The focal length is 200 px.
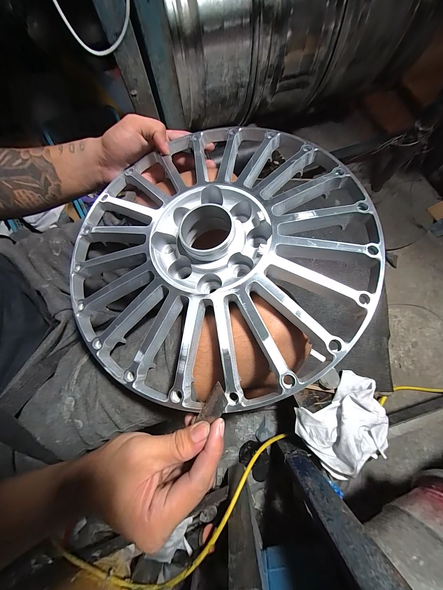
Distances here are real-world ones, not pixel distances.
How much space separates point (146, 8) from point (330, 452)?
89.4 centimetres

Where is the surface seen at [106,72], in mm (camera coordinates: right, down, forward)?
(-410, -796, 722)

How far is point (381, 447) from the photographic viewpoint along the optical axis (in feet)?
1.426

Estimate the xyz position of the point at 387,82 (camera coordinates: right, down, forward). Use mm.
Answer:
(694, -891, 847)

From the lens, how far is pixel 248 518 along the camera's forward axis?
1.275 ft

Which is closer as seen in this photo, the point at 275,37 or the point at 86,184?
the point at 86,184

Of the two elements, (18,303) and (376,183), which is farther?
(376,183)

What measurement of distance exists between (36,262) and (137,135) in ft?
0.792

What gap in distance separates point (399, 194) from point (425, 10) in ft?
1.592

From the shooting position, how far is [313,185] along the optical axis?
0.776 feet

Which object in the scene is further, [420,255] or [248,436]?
[420,255]

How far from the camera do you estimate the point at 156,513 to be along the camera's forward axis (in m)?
0.149

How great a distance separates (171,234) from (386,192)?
0.937m

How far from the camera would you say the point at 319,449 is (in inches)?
17.37

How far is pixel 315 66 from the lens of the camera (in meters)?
0.646

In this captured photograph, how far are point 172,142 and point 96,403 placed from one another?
0.372m

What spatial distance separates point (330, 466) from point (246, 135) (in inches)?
24.96

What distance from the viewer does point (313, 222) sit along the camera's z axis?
228mm

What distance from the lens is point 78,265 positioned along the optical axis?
0.861 ft

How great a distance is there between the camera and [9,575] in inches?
18.85

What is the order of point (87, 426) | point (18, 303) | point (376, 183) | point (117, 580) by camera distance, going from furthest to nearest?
1. point (376, 183)
2. point (117, 580)
3. point (18, 303)
4. point (87, 426)

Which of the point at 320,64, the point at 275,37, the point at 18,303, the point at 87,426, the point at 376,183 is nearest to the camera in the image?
the point at 87,426

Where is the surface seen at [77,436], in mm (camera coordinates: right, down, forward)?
(-186, 183, 261)
